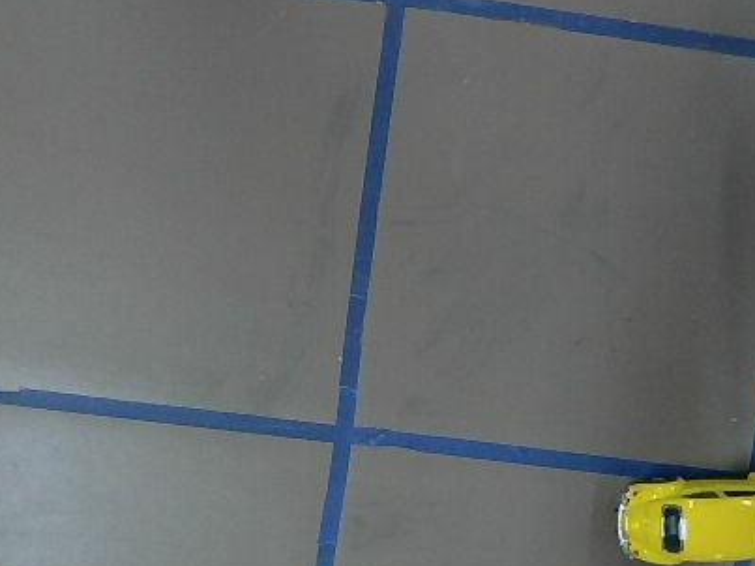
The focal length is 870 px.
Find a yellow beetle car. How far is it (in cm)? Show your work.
Pixel: (679, 521)
Opposite edges: (713, 479), (717, 562)
Apparent span = √((717 - 713)² + (562 - 479)²) = 83 px
Real span ≈ 4.4 cm
Distance from the camera = focal length × real span / apparent span = 870 × 4.4 / 83 = 46.1 cm
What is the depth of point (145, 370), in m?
0.475
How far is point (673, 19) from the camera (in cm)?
47.4
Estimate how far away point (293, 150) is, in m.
0.469
